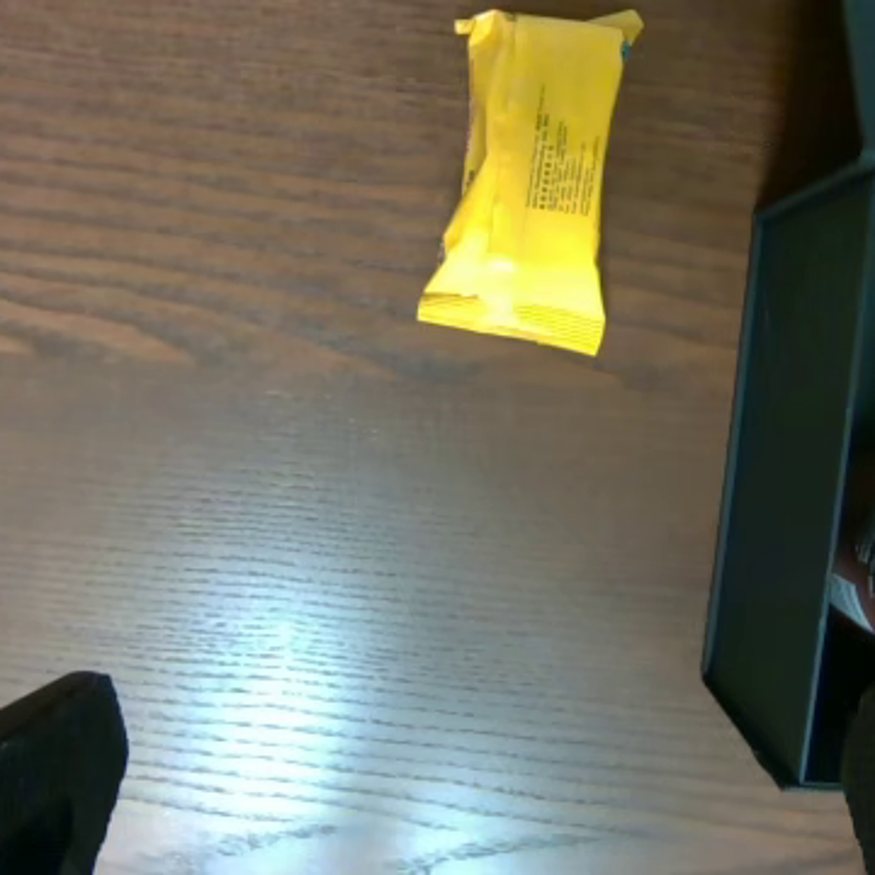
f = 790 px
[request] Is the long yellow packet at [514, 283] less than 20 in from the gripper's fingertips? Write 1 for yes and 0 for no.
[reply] 1
